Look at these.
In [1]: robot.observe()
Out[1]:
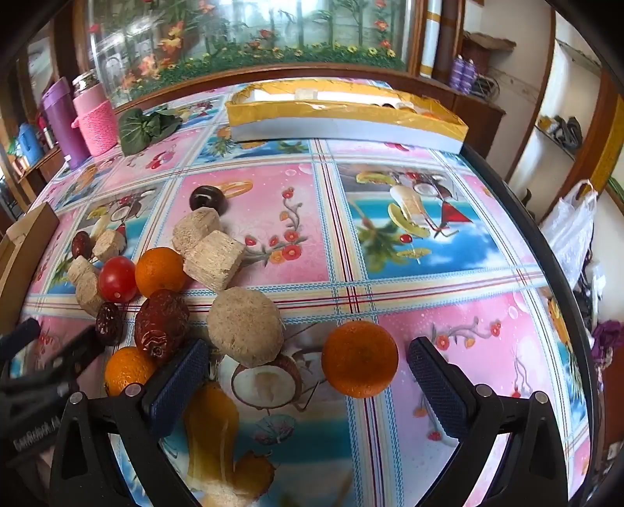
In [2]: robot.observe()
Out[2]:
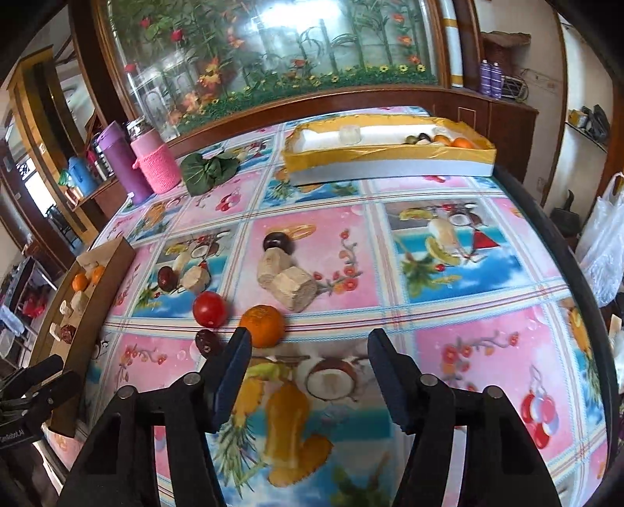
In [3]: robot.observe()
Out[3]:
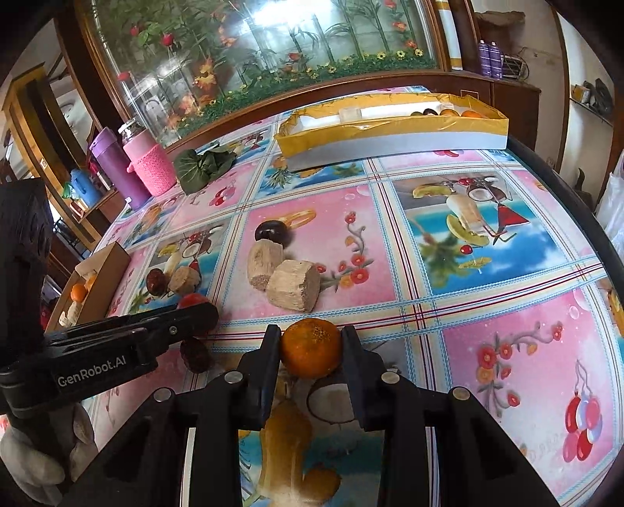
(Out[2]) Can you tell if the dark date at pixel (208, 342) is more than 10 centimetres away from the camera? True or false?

True.

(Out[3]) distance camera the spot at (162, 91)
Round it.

The spot at (162, 91) sits about 92 centimetres away.

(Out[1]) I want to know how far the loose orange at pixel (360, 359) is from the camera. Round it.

That's 9 centimetres.

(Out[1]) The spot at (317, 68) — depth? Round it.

It's roughly 84 centimetres from the lens.

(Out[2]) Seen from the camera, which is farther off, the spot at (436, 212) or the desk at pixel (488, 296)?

Looks like the spot at (436, 212).

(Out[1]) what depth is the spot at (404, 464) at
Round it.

8 centimetres, roughly.

